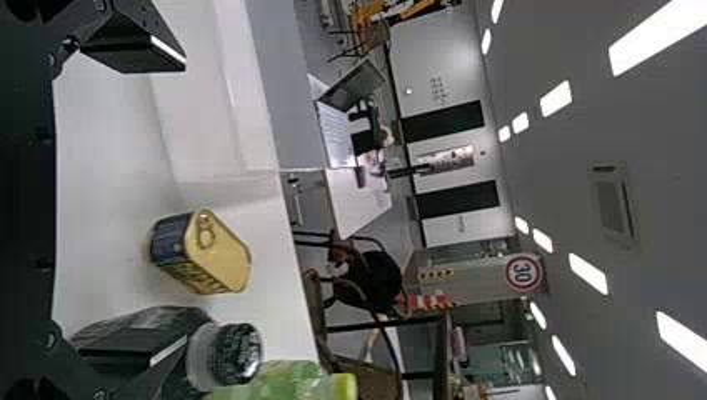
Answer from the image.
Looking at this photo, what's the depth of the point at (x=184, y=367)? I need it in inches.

The camera is 8.8 in from the point at (x=184, y=367).

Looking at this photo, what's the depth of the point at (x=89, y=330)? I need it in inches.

The camera is 9.7 in from the point at (x=89, y=330).

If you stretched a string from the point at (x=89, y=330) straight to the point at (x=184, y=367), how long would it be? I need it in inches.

Just about 3.2 in.

